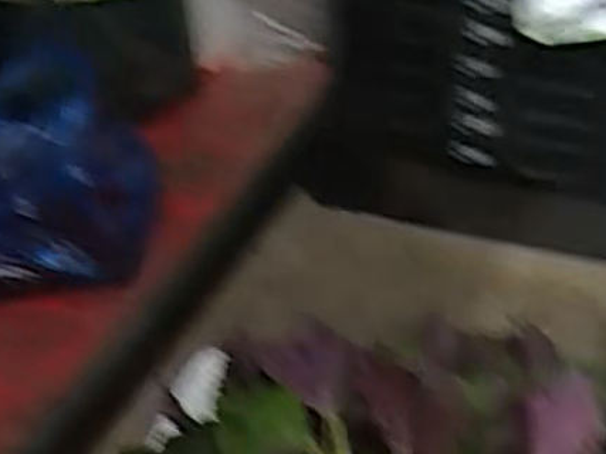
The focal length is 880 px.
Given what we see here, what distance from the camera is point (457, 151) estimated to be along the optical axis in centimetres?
121.3

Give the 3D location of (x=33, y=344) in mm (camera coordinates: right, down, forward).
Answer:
(-249, 110, 827)

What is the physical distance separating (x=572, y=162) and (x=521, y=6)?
224 mm

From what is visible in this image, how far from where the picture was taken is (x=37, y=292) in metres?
0.829

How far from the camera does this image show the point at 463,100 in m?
1.149

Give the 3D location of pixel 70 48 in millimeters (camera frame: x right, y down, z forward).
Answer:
(-213, -161, 860)

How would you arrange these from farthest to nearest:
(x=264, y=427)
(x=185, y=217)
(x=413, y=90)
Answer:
(x=413, y=90) → (x=185, y=217) → (x=264, y=427)

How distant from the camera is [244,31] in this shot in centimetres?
121.7

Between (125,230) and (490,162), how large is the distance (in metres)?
0.577

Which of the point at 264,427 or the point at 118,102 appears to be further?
the point at 118,102

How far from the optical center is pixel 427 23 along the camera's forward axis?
1.114 m

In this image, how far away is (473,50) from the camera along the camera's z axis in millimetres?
1107

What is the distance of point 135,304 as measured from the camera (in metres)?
0.845

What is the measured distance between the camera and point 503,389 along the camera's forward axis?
0.785 metres

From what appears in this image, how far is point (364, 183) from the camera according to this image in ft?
5.417

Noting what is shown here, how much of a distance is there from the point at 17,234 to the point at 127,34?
25.8cm

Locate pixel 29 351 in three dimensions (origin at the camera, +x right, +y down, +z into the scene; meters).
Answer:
(-0.252, 0.117, 0.825)

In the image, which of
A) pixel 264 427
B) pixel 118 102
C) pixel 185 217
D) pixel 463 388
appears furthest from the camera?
pixel 118 102

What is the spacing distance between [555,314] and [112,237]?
634 millimetres

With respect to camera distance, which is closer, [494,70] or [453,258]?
[494,70]

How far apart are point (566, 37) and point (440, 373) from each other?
48.4cm

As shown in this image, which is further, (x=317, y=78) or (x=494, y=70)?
(x=317, y=78)

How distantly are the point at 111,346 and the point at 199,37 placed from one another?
53.5 centimetres
